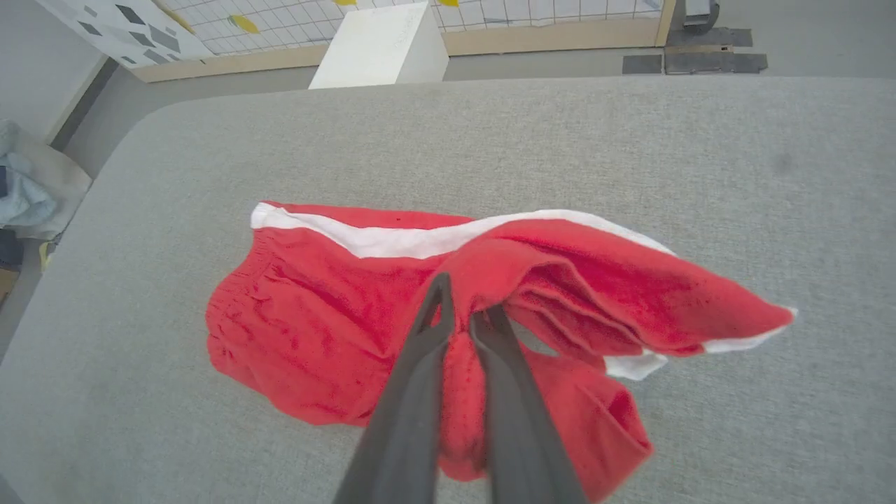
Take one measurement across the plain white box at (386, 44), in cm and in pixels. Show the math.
Actual span ≈ 26.4 cm
Endpoints: (328, 48), (443, 41)
Span in pixels = √((443 - 328)² + (48 - 41)²) = 115 px
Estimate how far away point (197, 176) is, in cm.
37.3
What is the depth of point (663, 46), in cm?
68.6
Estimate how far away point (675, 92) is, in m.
0.254
